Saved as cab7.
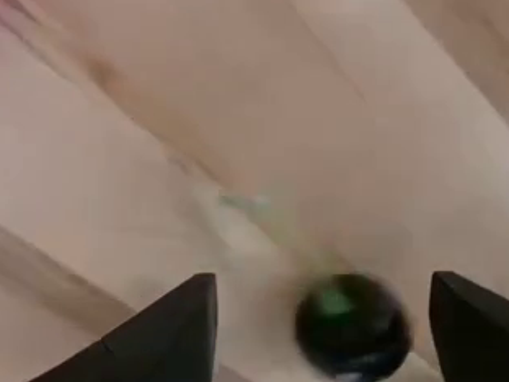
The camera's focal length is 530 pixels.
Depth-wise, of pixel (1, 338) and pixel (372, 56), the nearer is pixel (372, 56).
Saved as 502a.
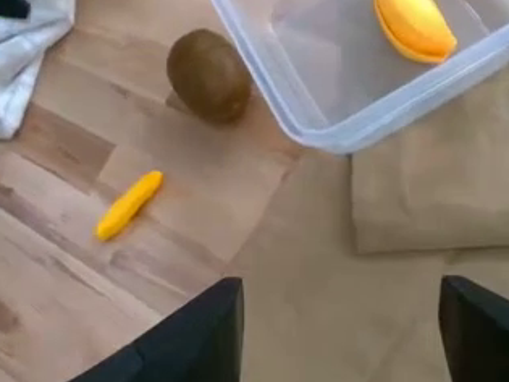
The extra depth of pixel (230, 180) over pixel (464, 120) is two inches.
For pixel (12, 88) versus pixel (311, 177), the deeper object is pixel (12, 88).
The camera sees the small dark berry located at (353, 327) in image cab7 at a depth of five inches.
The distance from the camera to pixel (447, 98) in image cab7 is four inches.
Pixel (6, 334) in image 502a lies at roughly sixteen inches from the camera.
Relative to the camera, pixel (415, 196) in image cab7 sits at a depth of five inches.
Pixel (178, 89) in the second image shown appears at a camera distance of fifteen inches.
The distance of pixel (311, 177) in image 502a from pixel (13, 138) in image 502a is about ten inches.
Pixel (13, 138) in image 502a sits eighteen inches from the camera.
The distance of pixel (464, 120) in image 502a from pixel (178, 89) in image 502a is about eight inches.
